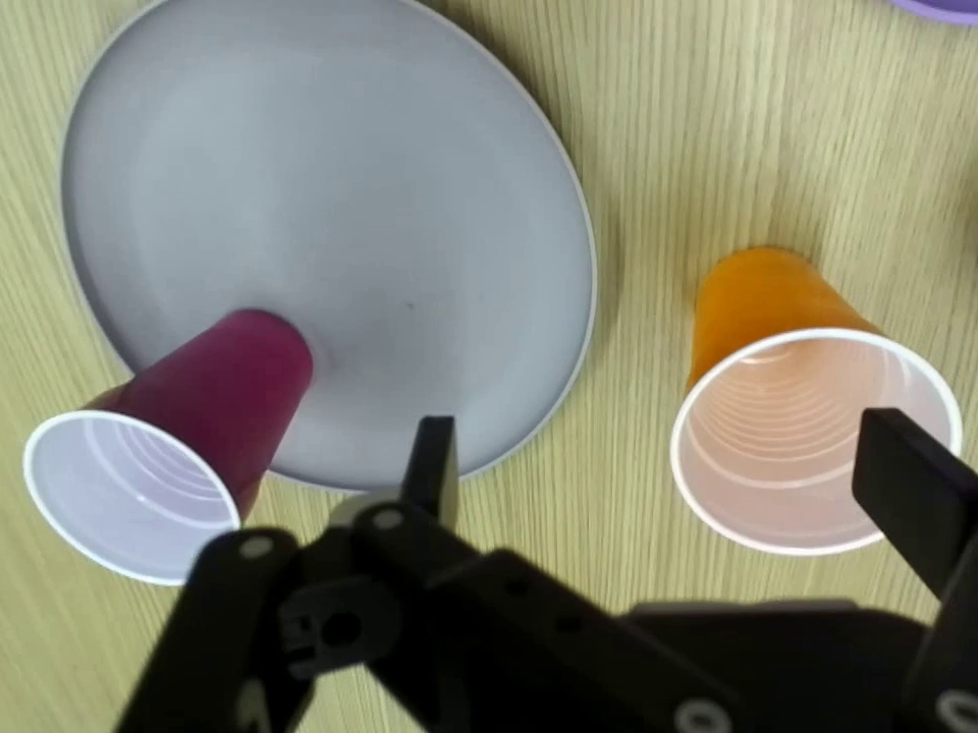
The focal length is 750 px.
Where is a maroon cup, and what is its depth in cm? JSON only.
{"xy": [216, 408], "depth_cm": 31.2}
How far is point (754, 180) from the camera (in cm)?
32.6
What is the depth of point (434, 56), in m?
0.316
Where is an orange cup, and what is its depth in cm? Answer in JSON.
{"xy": [796, 427], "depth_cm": 31.2}
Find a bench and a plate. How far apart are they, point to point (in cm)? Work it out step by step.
Bench: at (663, 113), depth ≈ 31.9 cm
Plate: at (346, 182), depth ≈ 35.1 cm
Gap in the image plane ≈ 14.4 cm
Depth gap = 35.1 − 31.9 = 3.2 cm
Straight-line distance = √(gap in the image plane² + depth gap²) = √(14.4² + 3.2²) = 14.8 cm
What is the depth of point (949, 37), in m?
0.289
